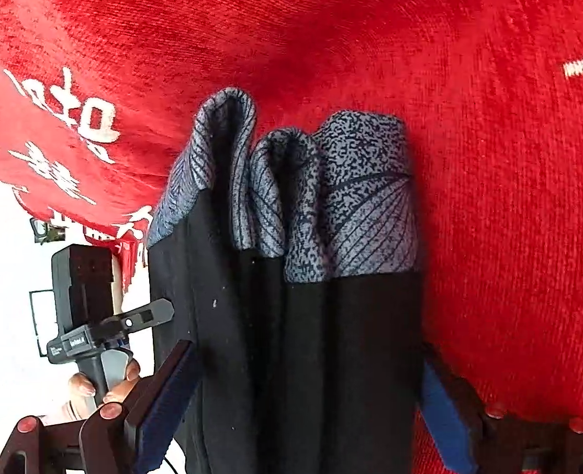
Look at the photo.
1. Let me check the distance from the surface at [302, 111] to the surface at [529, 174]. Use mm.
150 mm
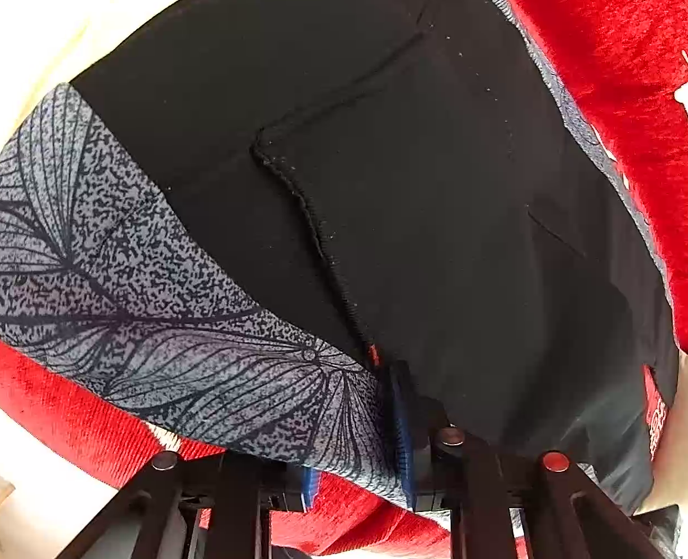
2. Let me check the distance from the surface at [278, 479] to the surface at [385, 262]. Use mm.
80 mm
